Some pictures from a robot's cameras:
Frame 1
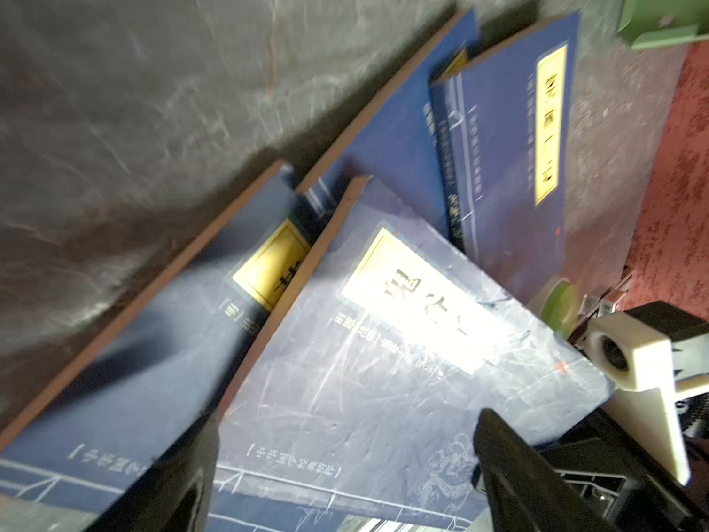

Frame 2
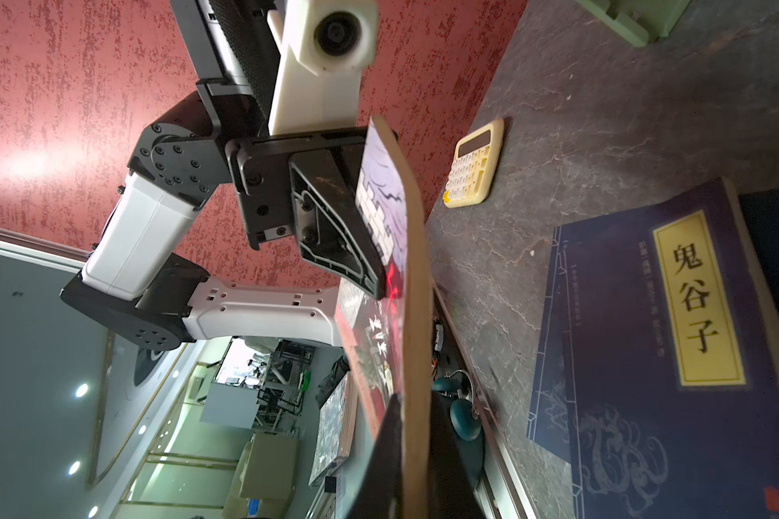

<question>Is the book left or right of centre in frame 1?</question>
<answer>left</answer>
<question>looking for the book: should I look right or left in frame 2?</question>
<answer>right</answer>
